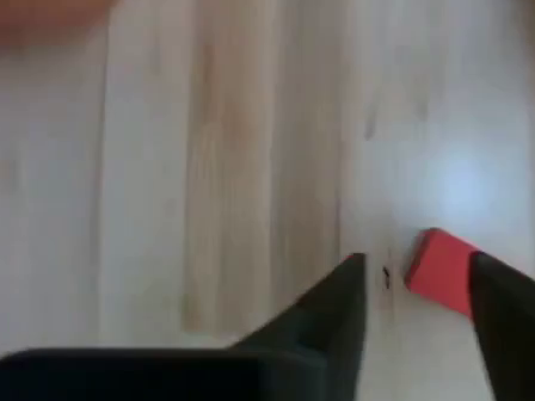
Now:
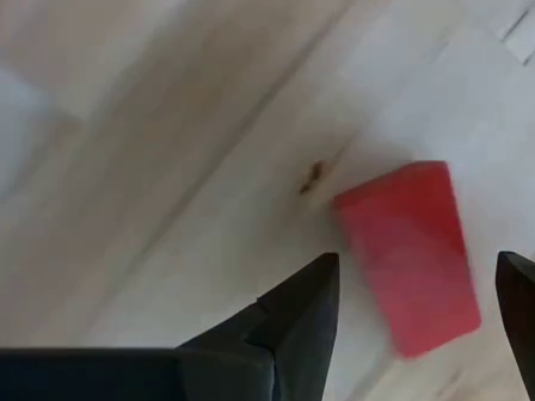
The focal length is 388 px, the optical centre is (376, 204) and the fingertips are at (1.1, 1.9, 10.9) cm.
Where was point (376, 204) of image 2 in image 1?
[425, 263]
